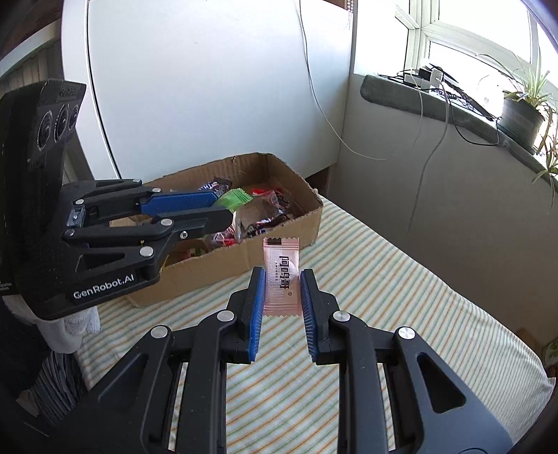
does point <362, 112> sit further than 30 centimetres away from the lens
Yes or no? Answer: Yes.
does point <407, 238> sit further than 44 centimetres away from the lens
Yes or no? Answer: Yes.
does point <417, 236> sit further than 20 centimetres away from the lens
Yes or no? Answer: Yes.
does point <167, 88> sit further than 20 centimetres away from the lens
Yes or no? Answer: Yes.
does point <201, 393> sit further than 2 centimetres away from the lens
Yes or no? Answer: Yes.
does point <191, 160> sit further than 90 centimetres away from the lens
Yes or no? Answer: No.
